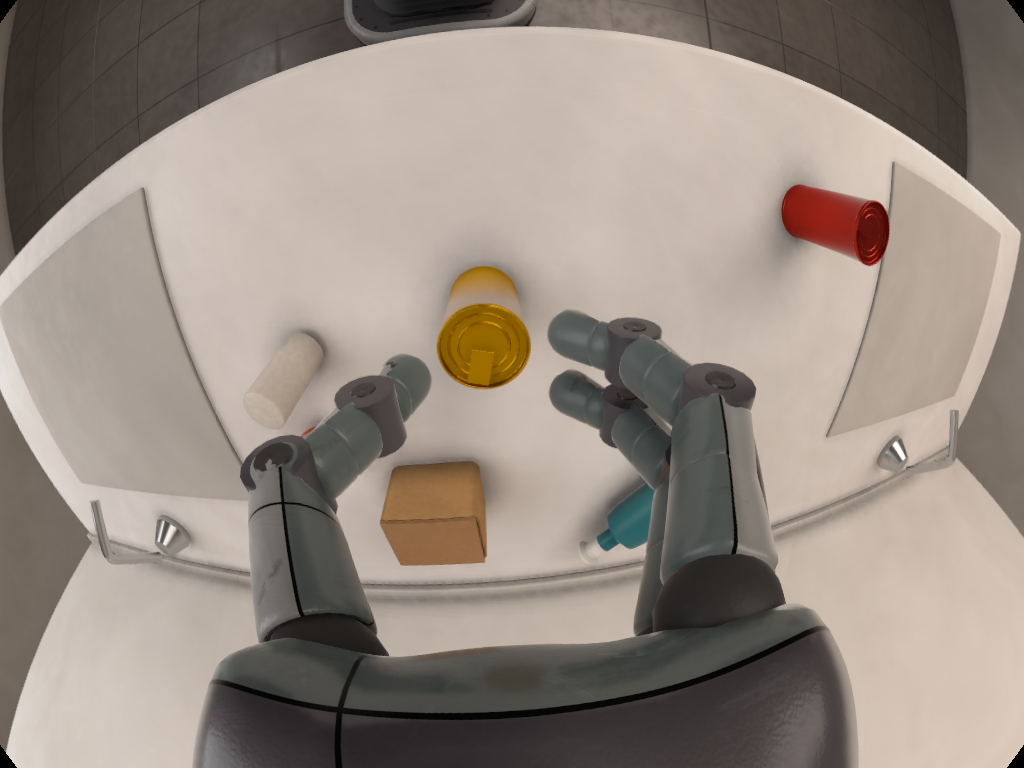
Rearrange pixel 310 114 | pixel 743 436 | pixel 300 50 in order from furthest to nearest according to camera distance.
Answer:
pixel 300 50
pixel 310 114
pixel 743 436

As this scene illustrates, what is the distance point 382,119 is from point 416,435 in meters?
0.300

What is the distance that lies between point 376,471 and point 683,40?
144.7 cm

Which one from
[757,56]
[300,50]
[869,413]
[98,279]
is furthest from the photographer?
[757,56]

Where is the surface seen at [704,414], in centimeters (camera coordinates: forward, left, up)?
(6.6, -3.7, -0.6)

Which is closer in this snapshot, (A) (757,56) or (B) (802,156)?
(B) (802,156)

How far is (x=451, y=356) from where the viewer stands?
9.16 inches

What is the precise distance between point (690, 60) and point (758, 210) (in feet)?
0.502

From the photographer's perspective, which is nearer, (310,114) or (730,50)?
(310,114)

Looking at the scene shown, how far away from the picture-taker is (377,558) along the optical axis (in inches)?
19.65

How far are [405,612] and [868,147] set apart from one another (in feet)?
3.000

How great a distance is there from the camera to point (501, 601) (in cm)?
53.8

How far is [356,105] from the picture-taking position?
219 millimetres

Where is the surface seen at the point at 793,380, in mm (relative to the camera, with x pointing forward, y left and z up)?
(385, -355, 4)

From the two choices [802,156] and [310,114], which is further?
[802,156]

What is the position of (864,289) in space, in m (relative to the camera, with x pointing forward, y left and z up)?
(0.323, -0.451, 0.121)

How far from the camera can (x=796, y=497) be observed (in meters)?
0.522

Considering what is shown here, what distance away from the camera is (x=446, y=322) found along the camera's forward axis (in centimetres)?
21.7

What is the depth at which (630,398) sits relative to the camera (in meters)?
0.112

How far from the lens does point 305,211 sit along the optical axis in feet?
0.849

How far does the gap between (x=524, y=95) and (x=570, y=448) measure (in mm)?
344

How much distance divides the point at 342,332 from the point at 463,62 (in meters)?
0.252

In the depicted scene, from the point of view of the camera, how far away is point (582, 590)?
0.544 m
